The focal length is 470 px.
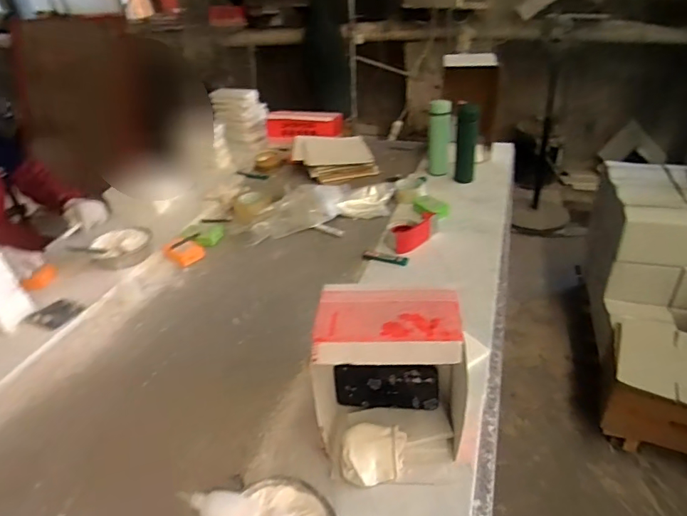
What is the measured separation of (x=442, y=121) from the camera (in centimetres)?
148.6

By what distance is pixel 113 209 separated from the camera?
4.757 feet

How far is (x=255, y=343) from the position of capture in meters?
0.942

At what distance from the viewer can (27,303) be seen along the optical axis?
1068 mm

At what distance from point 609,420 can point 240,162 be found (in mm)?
1628

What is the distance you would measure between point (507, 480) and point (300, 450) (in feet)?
3.558

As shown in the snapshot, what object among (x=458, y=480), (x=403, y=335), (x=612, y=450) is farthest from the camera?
(x=612, y=450)

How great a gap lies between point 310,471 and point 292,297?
0.447 m

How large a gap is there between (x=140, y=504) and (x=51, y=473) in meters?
0.172

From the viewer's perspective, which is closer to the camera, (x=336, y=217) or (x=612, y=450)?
(x=336, y=217)

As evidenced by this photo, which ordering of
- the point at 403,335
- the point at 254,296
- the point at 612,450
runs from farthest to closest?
the point at 612,450 → the point at 254,296 → the point at 403,335

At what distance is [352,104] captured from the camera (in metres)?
2.733

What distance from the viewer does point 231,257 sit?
1233 millimetres

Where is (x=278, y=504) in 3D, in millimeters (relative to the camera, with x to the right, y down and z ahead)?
(-83, 317, 614)

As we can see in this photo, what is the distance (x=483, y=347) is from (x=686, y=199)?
1.546 meters

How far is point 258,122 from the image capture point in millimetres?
1903

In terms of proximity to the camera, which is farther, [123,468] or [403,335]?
[123,468]

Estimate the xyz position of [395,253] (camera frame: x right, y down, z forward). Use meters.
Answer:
(0.131, -0.012, 1.167)

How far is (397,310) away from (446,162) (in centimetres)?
103.9

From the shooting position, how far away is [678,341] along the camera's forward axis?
1.519 meters

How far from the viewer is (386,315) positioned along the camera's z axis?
23.31 inches

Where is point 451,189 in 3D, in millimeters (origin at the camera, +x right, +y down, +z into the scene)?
(344, -217, 1469)

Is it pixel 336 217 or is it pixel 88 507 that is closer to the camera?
pixel 88 507
